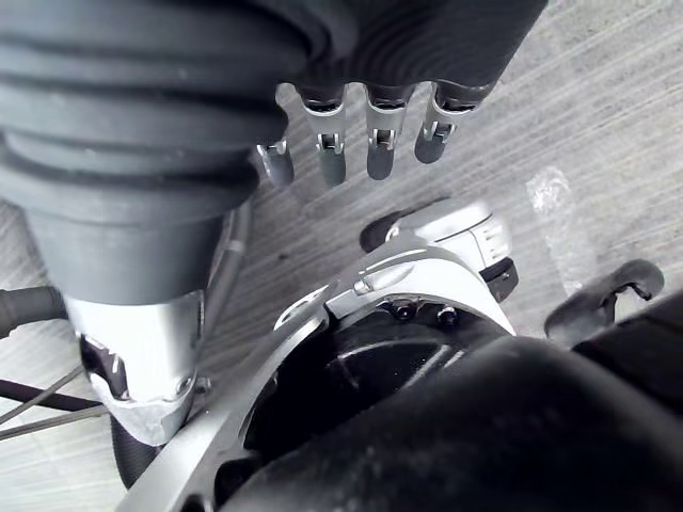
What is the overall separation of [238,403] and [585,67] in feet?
2.206

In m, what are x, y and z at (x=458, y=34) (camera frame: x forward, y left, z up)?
(0.066, -0.026, 0.048)

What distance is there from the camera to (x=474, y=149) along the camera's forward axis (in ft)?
1.850

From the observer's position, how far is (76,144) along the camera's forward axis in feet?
0.121

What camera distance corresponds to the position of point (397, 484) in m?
0.056

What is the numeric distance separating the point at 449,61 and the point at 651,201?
24.98 inches

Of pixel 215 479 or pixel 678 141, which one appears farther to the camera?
pixel 678 141

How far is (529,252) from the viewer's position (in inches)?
22.54

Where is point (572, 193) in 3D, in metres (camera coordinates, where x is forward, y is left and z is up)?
(0.530, -0.395, 0.122)

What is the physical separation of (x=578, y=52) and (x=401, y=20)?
626 millimetres

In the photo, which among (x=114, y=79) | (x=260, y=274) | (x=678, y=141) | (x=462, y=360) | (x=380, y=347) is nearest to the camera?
(x=114, y=79)

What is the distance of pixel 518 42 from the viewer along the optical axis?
0.253ft

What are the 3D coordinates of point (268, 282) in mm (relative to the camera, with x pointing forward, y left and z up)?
(787, 156, -34)

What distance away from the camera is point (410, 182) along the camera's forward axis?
2.003ft

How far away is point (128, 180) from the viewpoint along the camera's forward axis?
0.041 metres

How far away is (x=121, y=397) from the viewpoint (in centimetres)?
8.7

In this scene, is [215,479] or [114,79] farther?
[215,479]

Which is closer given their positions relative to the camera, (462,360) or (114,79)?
(114,79)

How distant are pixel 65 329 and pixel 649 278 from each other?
1468 millimetres

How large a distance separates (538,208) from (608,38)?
10.25 inches

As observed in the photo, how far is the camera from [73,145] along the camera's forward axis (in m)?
0.037

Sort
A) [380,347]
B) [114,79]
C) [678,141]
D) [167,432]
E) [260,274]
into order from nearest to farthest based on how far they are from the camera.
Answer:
1. [114,79]
2. [167,432]
3. [380,347]
4. [678,141]
5. [260,274]

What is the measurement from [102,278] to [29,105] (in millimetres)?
22
